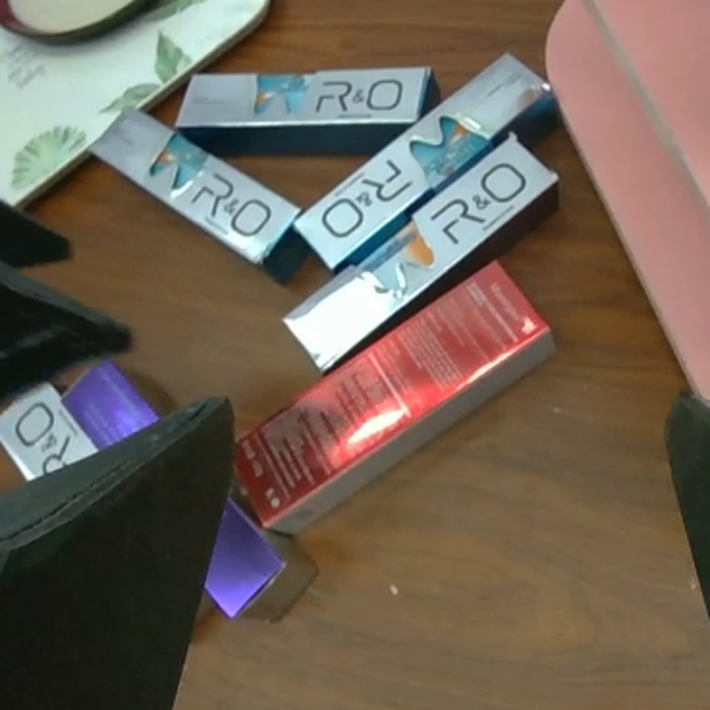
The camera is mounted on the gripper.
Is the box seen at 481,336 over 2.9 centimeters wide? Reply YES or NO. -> YES
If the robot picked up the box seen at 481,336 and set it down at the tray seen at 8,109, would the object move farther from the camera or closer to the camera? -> farther
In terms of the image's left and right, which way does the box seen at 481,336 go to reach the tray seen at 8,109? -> left
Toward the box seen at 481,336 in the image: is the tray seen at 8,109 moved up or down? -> down
